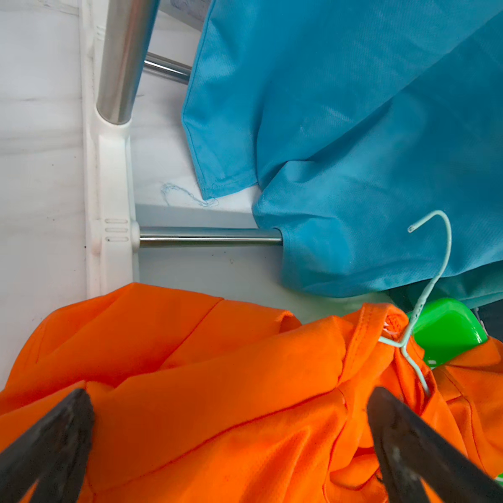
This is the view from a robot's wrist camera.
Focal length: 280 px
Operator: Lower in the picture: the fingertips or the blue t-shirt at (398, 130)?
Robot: the fingertips
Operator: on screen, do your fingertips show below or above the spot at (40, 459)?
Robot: above
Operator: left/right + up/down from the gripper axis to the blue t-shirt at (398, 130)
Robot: right: 15.3 centimetres; up: 5.9 centimetres
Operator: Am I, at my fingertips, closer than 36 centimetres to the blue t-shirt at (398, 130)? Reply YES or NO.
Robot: YES
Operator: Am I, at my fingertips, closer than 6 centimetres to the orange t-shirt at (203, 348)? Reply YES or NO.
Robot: YES
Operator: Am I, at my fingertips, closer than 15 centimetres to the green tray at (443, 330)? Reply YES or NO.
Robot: NO
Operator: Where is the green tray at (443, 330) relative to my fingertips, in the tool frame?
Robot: right: 23.0 centimetres; down: 12.8 centimetres; forward: 17.2 centimetres
